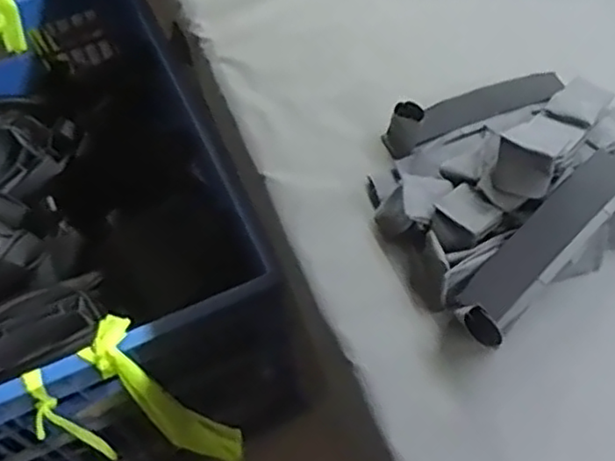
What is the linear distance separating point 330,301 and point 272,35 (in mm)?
365

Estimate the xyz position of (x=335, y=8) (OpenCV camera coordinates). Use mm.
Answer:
(36, -254, 790)

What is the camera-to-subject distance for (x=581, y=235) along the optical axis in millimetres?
508

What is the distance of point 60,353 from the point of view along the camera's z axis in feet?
3.075

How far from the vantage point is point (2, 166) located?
124.1cm

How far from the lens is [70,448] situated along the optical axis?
111.7cm

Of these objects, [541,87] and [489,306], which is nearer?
[489,306]

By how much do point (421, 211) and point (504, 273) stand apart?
0.088 metres

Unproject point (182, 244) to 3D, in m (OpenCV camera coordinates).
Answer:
(-0.200, 0.025, 1.126)

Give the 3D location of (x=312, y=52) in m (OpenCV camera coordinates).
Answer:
(0.009, -0.197, 0.762)

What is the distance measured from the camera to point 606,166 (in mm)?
535

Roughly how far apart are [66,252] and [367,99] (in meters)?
0.750

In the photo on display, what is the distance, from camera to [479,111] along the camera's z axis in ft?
2.126

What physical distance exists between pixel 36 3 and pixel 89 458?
3.060 ft

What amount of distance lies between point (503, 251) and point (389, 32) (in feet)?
1.124

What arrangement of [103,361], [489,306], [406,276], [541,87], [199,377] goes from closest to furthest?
[489,306], [406,276], [541,87], [103,361], [199,377]

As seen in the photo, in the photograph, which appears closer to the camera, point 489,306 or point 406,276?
point 489,306

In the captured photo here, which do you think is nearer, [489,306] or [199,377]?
[489,306]

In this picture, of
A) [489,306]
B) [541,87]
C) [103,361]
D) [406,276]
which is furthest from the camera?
[103,361]

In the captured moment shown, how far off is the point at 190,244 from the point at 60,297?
8.35 inches

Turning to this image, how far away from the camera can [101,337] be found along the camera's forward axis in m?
0.897

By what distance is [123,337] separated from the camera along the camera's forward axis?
0.915 meters

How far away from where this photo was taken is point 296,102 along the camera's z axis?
0.735 metres
